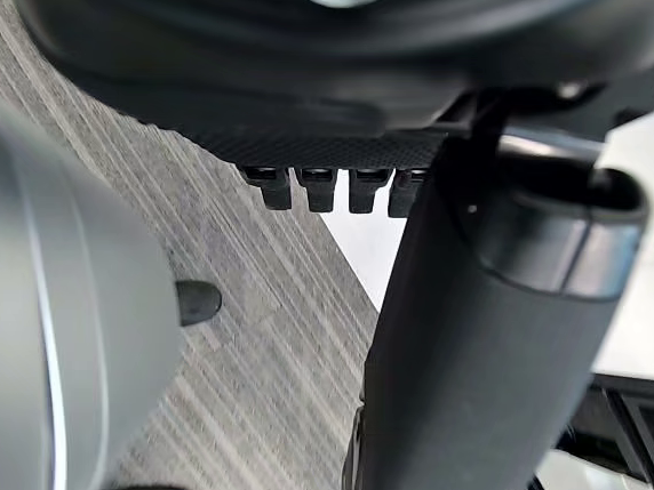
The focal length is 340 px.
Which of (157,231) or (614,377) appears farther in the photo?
(157,231)

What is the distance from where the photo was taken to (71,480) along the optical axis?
14.9 centimetres

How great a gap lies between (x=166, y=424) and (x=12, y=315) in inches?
18.09

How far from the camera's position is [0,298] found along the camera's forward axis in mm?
130

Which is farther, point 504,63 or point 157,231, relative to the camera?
point 157,231

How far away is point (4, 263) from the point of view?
13.4cm

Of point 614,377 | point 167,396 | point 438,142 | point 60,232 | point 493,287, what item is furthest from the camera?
point 167,396

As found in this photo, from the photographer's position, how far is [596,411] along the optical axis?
33.7 cm

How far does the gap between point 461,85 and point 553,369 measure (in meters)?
0.04

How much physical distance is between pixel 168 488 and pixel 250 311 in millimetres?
278

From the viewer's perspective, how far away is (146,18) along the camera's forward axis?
0.141ft

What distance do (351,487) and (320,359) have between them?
0.54 metres

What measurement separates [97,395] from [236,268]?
0.42 metres

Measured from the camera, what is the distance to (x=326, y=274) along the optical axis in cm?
62.6

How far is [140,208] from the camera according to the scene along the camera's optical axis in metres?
0.55

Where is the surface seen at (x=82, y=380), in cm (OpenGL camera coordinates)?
(-10.9, -6.1, -15.6)

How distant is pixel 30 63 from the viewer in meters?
0.53

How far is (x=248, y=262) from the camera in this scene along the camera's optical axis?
0.58m

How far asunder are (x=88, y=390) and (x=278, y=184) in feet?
0.43

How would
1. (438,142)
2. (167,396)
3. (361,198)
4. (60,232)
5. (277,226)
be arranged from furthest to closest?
(277,226), (167,396), (60,232), (361,198), (438,142)

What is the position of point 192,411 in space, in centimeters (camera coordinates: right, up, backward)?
(-20.4, -25.5, -51.8)

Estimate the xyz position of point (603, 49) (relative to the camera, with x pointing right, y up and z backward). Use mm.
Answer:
(34, 24, -41)

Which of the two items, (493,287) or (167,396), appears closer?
(493,287)
